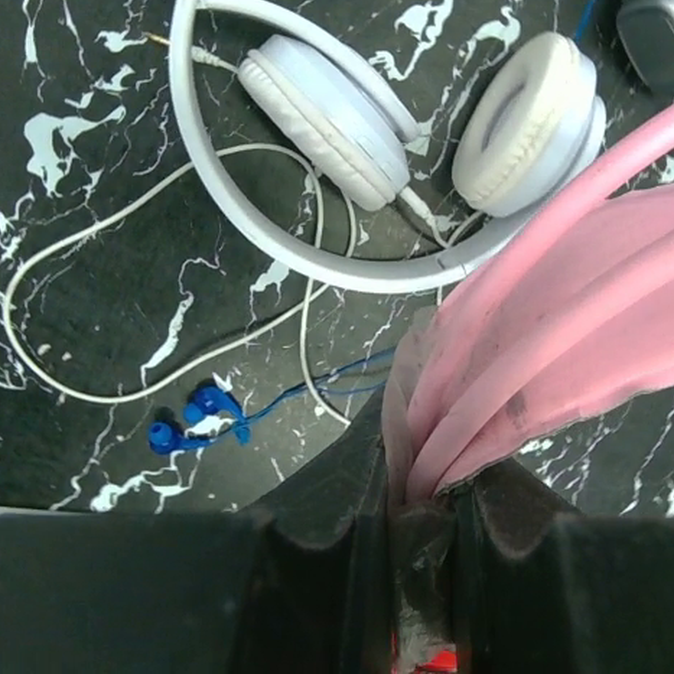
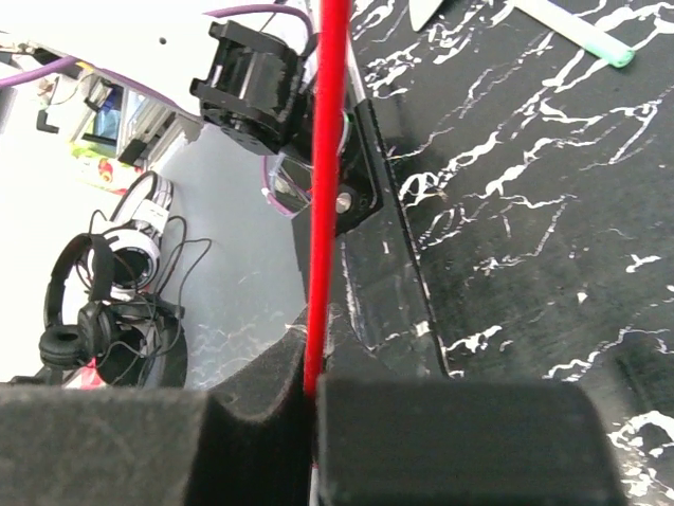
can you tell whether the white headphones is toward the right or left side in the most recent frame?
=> left
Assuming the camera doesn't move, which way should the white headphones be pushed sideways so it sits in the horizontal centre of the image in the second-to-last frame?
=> left
